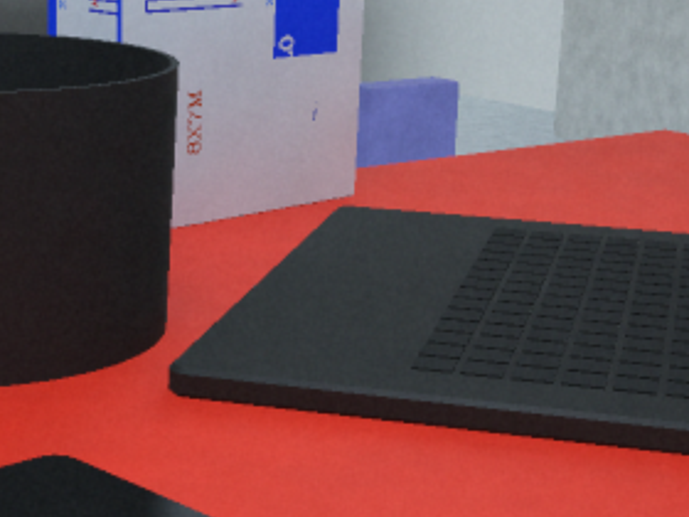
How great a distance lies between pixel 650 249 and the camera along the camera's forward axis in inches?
35.40

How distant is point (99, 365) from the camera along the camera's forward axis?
0.703 metres

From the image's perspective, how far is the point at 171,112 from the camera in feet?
2.384

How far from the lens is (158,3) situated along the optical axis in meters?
0.919

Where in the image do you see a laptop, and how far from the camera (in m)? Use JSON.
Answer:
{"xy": [616, 296], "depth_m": 0.804}

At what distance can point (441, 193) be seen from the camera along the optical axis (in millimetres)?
1085

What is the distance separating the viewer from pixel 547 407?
64.6cm

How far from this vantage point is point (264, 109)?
99.3 centimetres
